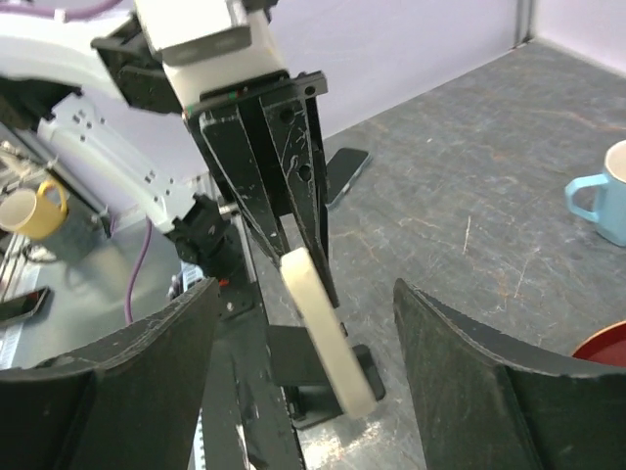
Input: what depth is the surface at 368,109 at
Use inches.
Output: Roughly 34.5 inches from the viewpoint.
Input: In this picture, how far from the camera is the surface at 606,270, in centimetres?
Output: I'd say 44.8 centimetres.
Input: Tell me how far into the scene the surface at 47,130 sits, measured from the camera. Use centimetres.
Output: Estimated at 44.4 centimetres.
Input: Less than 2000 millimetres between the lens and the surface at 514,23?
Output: Yes
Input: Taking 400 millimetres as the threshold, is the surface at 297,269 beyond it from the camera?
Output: No
